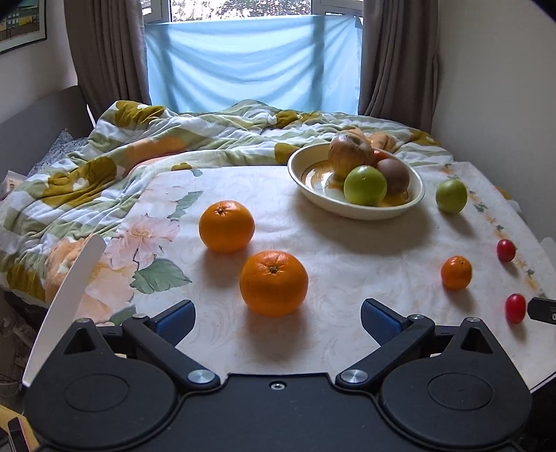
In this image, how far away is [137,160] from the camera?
786mm

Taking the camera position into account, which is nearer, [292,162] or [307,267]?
[307,267]

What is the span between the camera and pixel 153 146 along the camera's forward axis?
0.793 metres

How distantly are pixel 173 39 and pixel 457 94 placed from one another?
1559 millimetres

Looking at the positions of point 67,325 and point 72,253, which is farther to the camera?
point 72,253

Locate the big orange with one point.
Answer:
[274,283]

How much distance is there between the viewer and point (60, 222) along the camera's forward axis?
1.934 ft

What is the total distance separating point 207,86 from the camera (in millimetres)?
1297

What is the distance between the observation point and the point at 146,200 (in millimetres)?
343

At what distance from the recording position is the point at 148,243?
27.9cm

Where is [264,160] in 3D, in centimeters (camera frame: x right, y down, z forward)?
(-4.0, -25.0, 75.9)

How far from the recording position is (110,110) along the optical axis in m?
0.849

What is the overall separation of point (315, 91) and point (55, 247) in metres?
1.487

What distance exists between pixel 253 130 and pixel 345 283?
36.64 inches

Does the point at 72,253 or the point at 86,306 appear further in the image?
the point at 72,253

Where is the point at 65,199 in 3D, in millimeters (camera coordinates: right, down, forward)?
(-715, -147, 645)

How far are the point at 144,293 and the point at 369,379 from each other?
9.05 inches

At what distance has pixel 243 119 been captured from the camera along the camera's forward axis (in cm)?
101.3
